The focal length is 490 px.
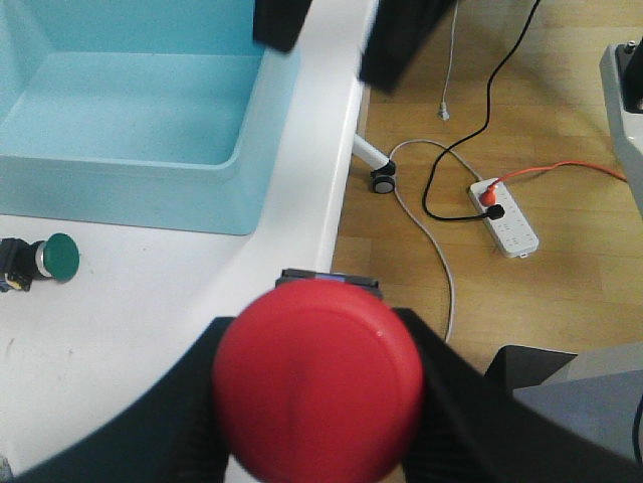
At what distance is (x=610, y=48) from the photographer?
1.633 feet

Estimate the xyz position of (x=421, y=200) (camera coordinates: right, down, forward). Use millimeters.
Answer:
(260, -49, 1289)

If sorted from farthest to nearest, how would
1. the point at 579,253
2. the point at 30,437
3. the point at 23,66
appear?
the point at 579,253 → the point at 23,66 → the point at 30,437

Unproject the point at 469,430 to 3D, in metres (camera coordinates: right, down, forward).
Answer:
(0.021, 0.030, 0.072)

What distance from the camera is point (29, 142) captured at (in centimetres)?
48.7

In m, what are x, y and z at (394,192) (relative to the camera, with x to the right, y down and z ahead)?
(0.194, -0.071, 1.317)

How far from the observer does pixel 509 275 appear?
1.152m

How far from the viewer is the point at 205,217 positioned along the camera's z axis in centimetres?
38.7

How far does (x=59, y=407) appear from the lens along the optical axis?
1.146 feet

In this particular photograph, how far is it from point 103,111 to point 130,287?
8.17 inches

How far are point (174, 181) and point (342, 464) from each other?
28.7 cm

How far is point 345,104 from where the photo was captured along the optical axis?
0.481 m

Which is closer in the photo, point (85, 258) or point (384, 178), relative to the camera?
point (85, 258)

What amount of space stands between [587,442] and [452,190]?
126.7 centimetres

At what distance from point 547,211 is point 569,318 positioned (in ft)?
0.908

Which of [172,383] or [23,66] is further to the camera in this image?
[23,66]

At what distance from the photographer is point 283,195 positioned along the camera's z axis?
0.428 meters

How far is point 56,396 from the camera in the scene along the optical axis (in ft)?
1.158

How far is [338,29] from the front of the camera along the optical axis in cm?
54.5

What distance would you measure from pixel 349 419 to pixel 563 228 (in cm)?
126.0

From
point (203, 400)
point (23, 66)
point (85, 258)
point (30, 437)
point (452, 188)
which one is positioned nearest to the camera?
point (203, 400)

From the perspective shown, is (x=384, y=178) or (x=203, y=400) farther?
(x=384, y=178)

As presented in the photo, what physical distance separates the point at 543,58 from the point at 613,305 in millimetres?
804
